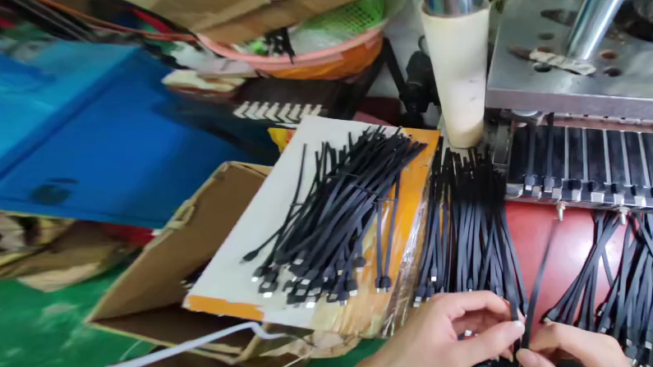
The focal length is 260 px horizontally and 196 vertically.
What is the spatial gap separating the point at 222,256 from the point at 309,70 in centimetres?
46.1

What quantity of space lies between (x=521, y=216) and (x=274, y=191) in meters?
0.377

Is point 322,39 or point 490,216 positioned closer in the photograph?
point 490,216

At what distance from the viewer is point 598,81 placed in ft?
0.377

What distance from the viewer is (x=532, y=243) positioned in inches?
10.40

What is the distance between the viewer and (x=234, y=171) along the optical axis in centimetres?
79.7

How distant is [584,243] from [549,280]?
0.084m

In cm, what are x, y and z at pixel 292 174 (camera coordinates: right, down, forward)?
(-4.3, -1.9, 49.4)

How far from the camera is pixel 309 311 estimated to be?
0.365 metres

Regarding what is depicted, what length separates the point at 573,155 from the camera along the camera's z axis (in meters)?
0.209

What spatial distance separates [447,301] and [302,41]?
0.632 metres

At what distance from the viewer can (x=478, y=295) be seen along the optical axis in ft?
0.610

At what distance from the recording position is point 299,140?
1.717 ft

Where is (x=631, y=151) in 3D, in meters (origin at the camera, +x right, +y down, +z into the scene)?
(0.325, -0.055, 0.176)

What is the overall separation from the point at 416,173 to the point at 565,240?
0.838 feet

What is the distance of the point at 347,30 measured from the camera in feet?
1.861

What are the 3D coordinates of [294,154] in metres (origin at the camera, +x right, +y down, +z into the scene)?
(-0.042, -0.061, 0.512)

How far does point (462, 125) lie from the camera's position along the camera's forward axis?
1.084ft

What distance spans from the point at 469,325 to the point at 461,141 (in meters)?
0.315
